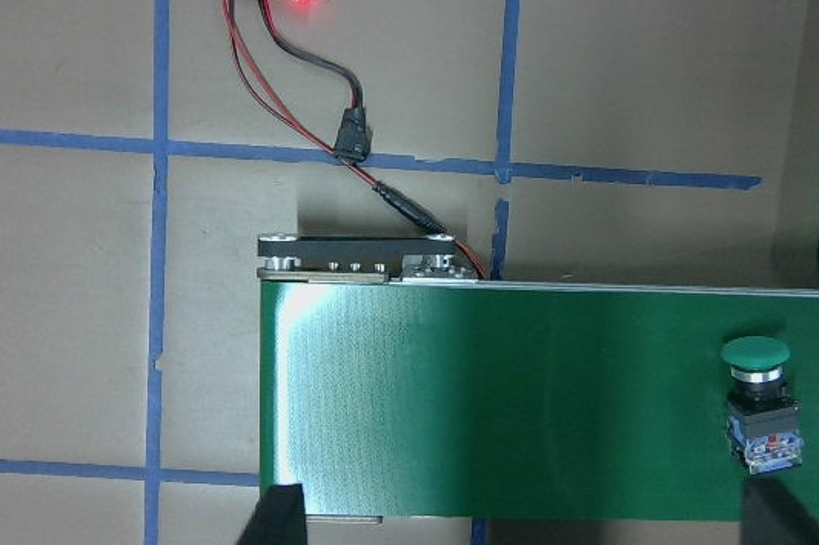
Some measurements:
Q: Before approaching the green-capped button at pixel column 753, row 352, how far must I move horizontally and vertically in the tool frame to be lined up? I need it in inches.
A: Shift 6.4 inches right and 1.6 inches down.
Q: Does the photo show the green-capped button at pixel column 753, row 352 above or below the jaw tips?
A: The green-capped button at pixel column 753, row 352 appears above the jaw tips in the photo.
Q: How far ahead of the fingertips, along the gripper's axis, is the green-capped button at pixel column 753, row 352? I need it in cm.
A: 27.2 centimeters ahead.
